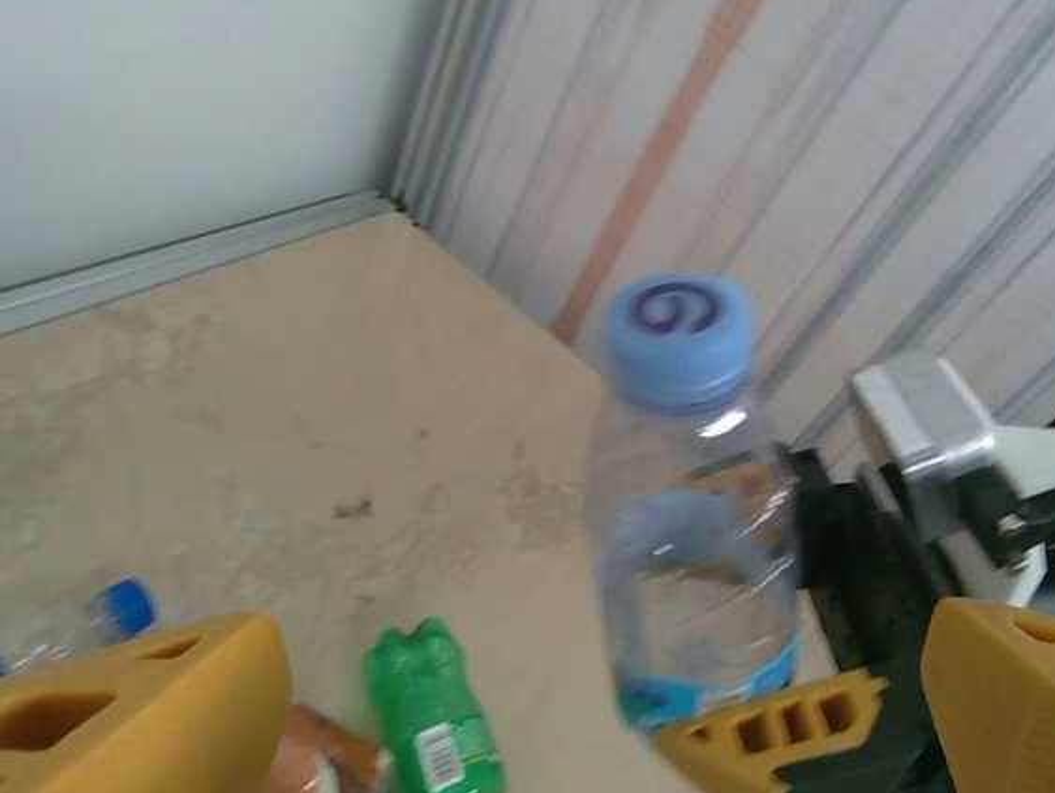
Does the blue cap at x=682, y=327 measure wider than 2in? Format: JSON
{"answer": false}

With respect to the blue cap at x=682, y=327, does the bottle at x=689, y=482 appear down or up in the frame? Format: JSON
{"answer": "down"}

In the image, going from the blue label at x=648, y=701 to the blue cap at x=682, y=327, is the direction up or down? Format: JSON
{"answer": "up"}

